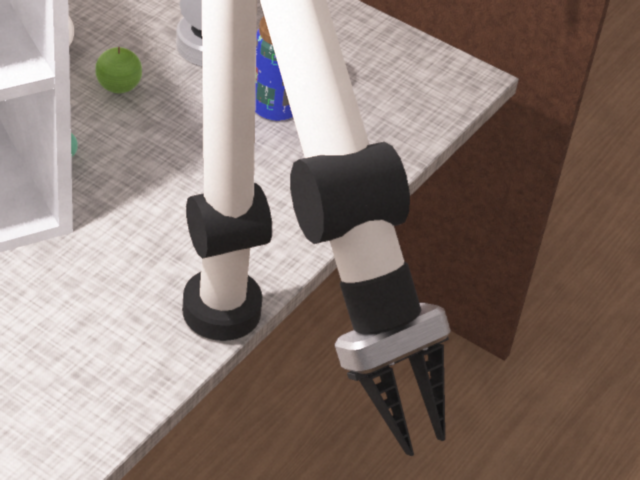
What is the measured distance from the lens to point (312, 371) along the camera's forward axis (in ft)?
9.537

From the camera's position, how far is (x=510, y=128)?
2634 mm

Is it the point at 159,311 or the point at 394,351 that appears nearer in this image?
the point at 394,351

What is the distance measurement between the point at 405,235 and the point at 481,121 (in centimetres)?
79.3

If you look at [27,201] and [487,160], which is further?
[487,160]

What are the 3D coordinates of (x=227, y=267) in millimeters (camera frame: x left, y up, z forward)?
(105, -31, 1739)

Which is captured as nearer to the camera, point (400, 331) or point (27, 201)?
point (400, 331)

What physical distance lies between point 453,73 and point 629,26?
172.6 centimetres

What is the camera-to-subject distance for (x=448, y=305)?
117.32 inches

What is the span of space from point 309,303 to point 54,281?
4.029 feet

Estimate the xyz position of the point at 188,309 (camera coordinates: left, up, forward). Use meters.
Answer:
(0.154, -0.081, 1.790)

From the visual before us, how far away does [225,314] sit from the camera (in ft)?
5.857

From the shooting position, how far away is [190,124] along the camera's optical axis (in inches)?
81.59

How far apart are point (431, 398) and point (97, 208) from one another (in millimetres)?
752

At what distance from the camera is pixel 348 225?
1.248 m

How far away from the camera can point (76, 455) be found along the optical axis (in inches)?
65.51

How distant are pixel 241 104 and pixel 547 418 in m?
1.456

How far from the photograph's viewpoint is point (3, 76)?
1711 mm

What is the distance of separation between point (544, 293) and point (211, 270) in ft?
4.881

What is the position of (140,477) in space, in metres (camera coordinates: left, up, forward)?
(0.316, -0.419, 2.694)

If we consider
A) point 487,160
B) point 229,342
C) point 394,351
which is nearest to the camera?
point 394,351

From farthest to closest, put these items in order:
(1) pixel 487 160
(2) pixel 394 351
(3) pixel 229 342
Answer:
1. (1) pixel 487 160
2. (3) pixel 229 342
3. (2) pixel 394 351

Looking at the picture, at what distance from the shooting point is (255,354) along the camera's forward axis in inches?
115.07
